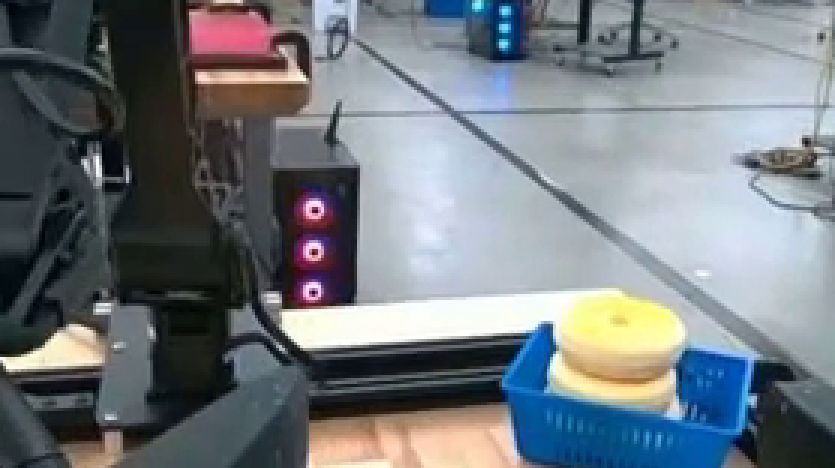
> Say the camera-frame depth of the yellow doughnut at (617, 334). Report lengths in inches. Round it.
24 inches
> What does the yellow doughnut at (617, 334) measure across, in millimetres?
82 millimetres
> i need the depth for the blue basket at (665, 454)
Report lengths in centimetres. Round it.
61 centimetres
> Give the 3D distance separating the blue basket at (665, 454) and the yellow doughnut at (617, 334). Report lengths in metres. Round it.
0.08 metres
